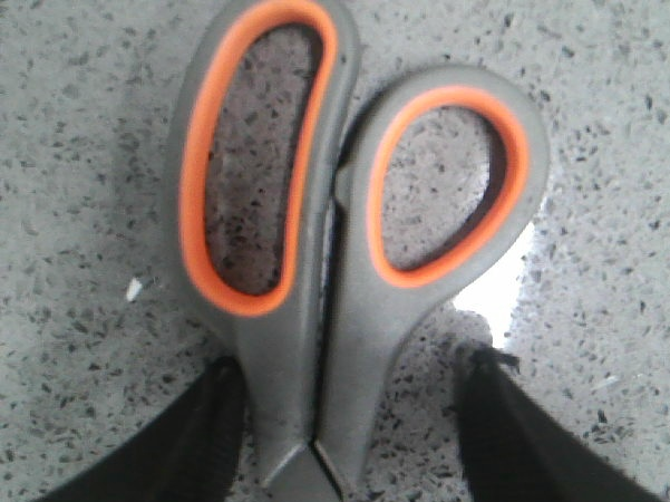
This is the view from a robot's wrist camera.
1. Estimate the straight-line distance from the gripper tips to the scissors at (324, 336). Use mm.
15 mm
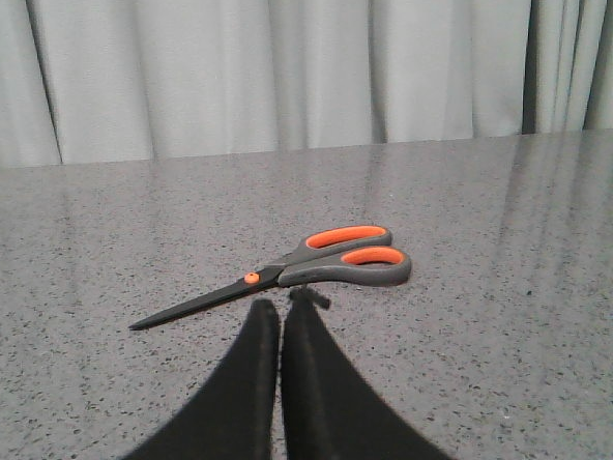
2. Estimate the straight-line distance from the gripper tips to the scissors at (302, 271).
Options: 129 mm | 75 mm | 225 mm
225 mm
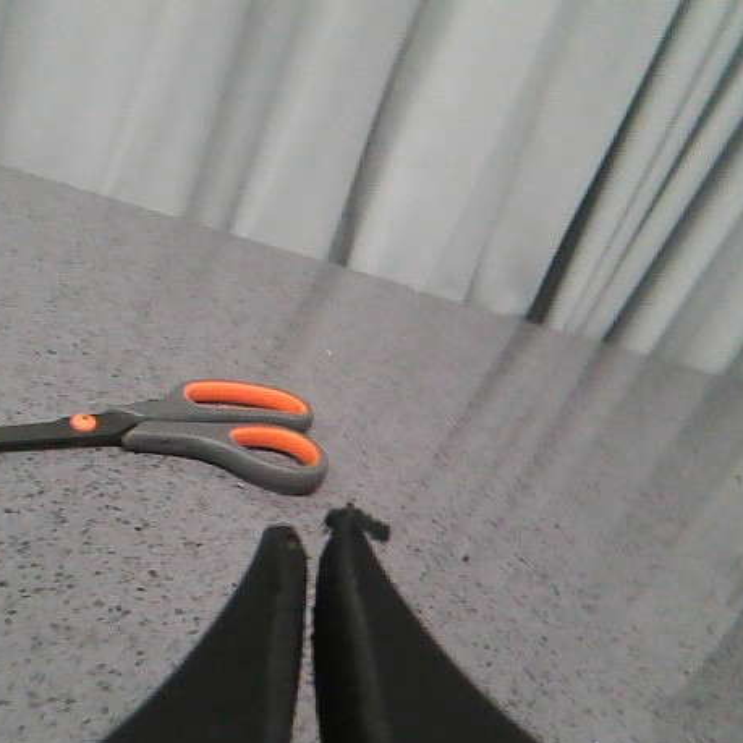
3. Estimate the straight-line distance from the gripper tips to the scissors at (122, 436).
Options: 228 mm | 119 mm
228 mm
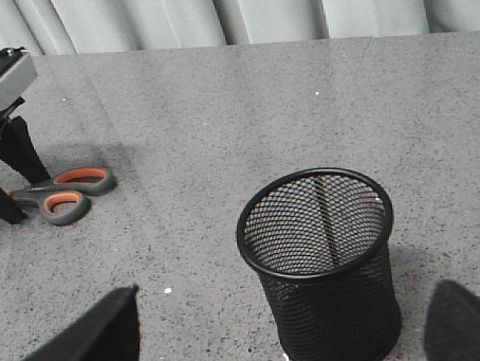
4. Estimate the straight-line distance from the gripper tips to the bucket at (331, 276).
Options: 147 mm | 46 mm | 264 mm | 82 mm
147 mm
